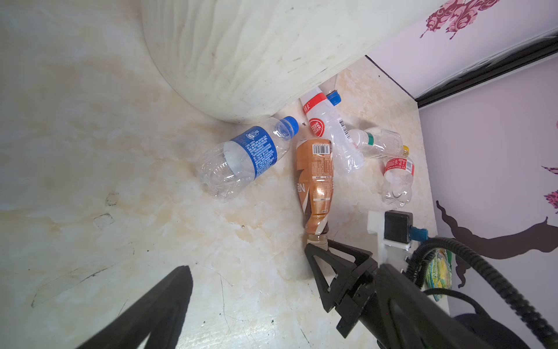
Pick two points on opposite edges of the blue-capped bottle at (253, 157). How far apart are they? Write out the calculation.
Real size: about 5.1 cm
Edge pixels: (238, 135), (263, 172)
Size in the image = sqrt((263 - 238)^2 + (172 - 135)^2) = 45 px
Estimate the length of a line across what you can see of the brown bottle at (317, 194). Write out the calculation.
Real size: about 5.1 cm
Edge pixels: (299, 194), (332, 194)
Size in the image = 332 - 299 = 33 px
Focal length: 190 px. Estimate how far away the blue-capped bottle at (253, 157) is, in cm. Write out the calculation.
Distance from the camera = focal length * real size / size in the image = 190 * 5.1 / 45 = 21.5 cm
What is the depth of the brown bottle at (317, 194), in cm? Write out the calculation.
Distance from the camera = focal length * real size / size in the image = 190 * 5.1 / 33 = 29.4 cm
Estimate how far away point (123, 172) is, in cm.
20.2
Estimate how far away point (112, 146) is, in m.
0.20
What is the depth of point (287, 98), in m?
0.23
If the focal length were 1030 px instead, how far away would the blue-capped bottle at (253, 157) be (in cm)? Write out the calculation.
Distance from the camera = focal length * real size / size in the image = 1030 * 5.1 / 45 = 116.7 cm
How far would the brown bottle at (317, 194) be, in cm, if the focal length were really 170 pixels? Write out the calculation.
Distance from the camera = focal length * real size / size in the image = 170 * 5.1 / 33 = 26.3 cm
